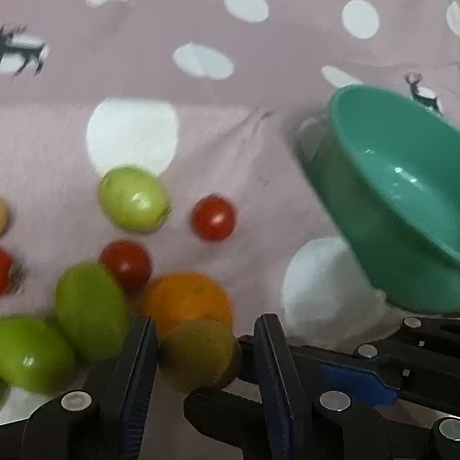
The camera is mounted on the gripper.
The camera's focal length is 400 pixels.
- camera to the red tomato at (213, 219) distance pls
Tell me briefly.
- Roughly 0.242 metres.
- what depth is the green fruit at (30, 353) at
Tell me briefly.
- 0.148 metres from the camera.
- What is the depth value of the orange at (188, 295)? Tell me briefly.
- Maybe 0.178 metres.
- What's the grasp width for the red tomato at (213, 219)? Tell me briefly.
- 0.027 metres
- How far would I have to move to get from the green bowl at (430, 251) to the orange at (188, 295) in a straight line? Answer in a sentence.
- It comes to 0.136 metres.
